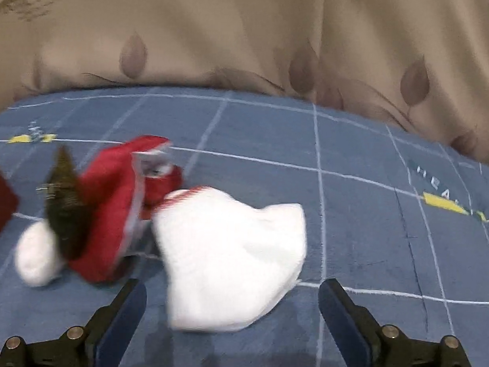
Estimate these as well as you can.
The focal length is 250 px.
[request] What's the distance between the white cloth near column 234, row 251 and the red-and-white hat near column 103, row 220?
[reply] Somewhere around 7.8 cm.
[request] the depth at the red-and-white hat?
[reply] Close to 12.8 cm.
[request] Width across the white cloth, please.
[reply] roughly 8.1 cm
